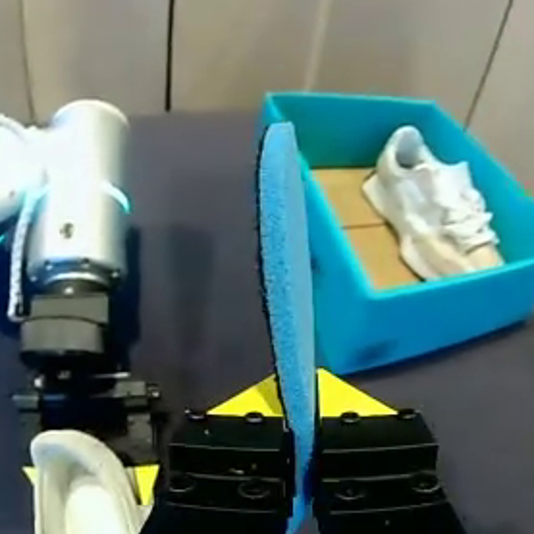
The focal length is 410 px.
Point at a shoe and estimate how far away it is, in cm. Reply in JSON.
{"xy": [428, 201], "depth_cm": 51.8}
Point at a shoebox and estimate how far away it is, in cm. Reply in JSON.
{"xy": [382, 317], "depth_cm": 34.1}
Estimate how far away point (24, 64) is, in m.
1.469
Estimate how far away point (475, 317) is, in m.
0.419
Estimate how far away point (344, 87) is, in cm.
181.2
